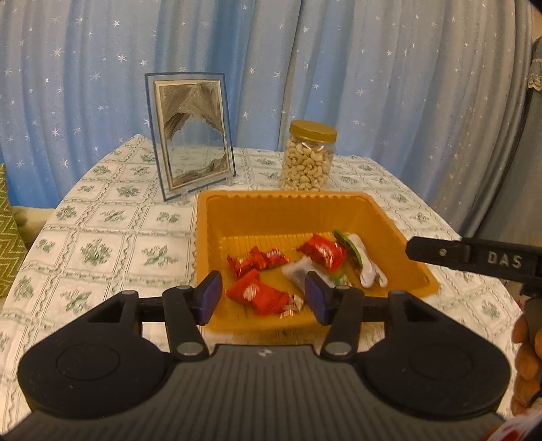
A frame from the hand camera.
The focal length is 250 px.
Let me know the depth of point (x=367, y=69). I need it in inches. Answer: 25.6 in, roughly.
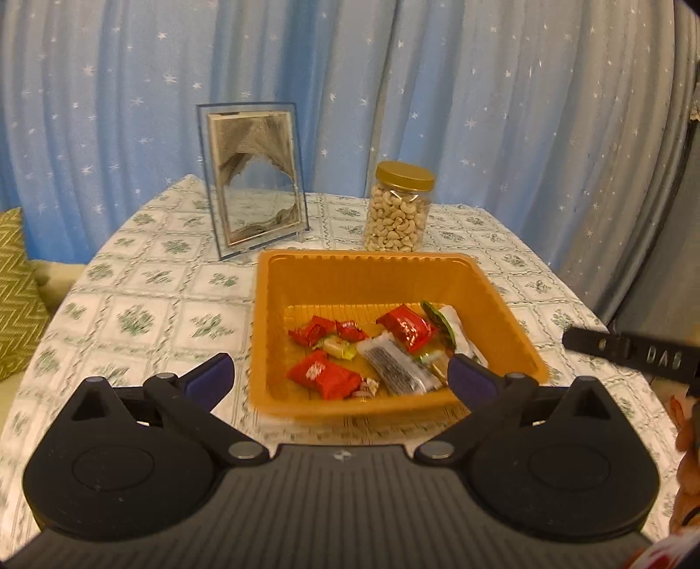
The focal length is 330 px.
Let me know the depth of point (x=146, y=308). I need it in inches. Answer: 13.9 in, roughly.
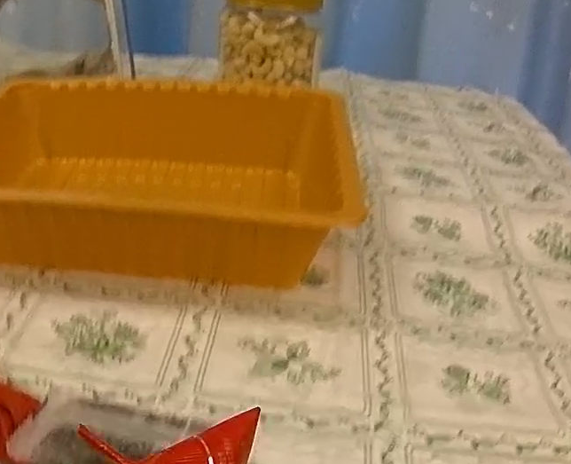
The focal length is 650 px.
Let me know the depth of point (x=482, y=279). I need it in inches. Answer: 17.0 in, roughly.
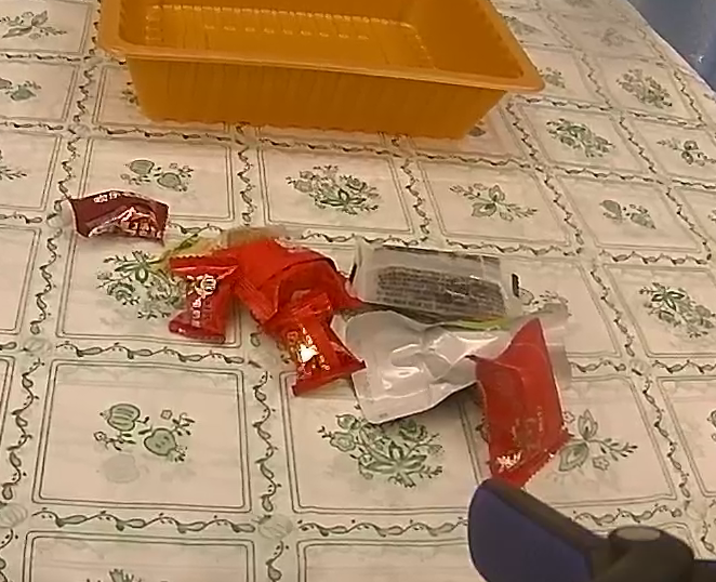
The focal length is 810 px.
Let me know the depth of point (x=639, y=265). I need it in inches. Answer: 19.1 in, roughly.
